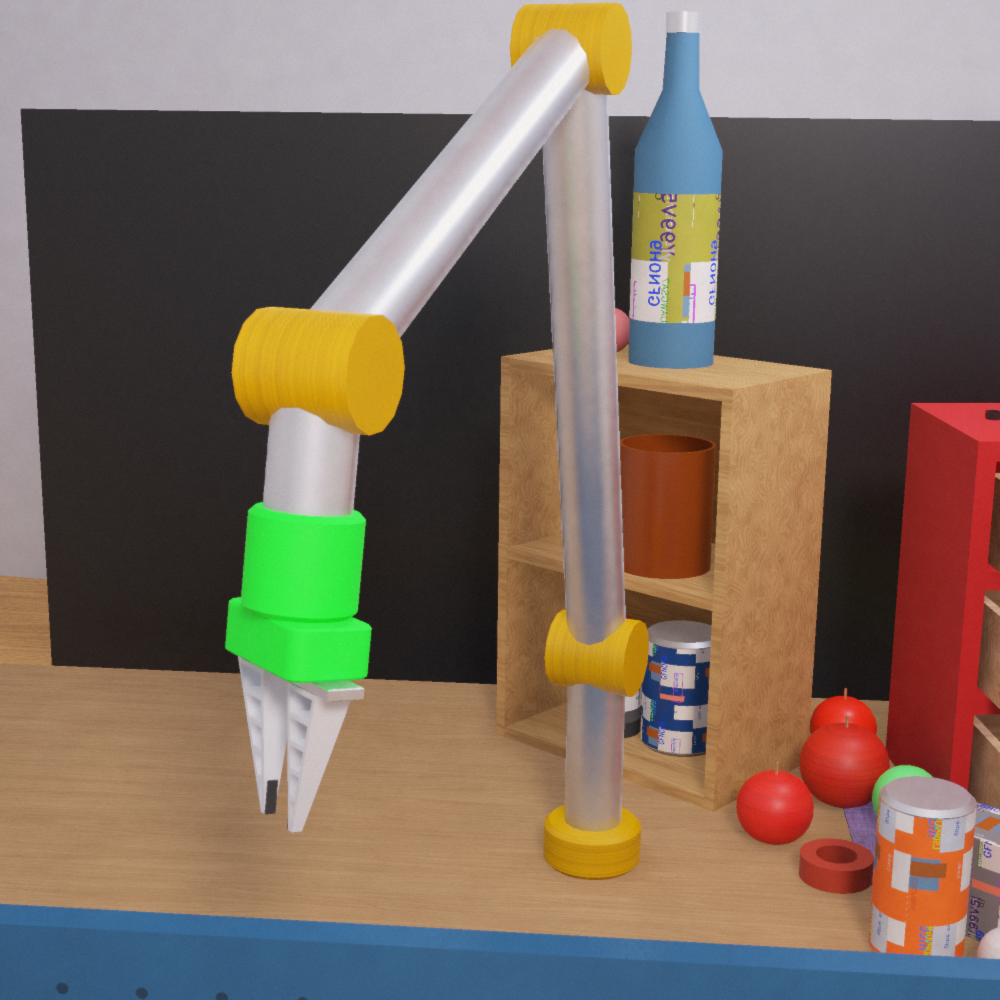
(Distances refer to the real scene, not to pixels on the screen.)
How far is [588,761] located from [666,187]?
491 millimetres

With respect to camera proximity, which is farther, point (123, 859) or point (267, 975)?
point (123, 859)

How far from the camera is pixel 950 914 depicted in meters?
1.087

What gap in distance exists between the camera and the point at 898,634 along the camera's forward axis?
143.8 cm

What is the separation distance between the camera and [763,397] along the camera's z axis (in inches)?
51.25

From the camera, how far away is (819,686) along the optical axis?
1.802m

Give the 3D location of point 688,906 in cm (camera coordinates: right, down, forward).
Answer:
(14.2, 30.7, 118.7)

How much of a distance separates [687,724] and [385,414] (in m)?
0.731

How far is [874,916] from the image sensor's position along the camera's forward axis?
3.653 ft

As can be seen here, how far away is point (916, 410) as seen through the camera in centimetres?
138.6

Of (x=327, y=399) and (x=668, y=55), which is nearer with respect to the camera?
(x=327, y=399)

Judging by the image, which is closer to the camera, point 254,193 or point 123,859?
point 123,859

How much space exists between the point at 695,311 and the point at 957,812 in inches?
19.67

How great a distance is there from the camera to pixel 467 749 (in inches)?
58.27

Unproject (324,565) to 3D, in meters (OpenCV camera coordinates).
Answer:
(-0.085, 0.032, 0.765)

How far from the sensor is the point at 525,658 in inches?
59.64

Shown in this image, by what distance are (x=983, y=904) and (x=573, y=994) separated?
48.1 centimetres
